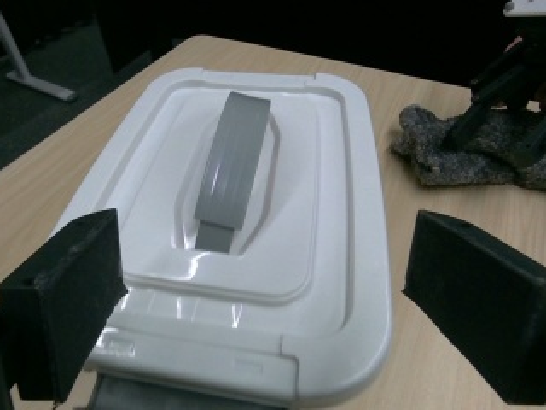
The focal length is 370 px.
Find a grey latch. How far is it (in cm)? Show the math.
Pixel: (226, 190)
Edges: (207, 167), (253, 179)
Size in the image = √((253 - 207)² + (179 - 167)²) = 48 px
Actual size ≈ 2.3 cm
Depth = focal length · actual size / size in the image = 370 · 2.3 / 48 = 17.7 cm
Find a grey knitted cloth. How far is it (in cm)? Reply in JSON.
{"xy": [482, 164], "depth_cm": 36.9}
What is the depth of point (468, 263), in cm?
7.9
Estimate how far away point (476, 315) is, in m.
0.077
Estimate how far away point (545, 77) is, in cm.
33.6
